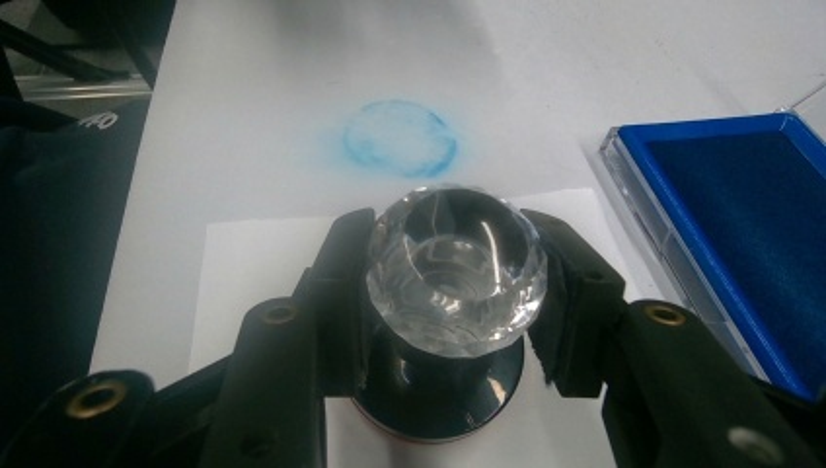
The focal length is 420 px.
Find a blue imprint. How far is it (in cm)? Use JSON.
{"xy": [400, 141], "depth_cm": 18.0}
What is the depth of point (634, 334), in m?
0.07
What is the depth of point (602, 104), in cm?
20.3
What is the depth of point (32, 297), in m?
0.16
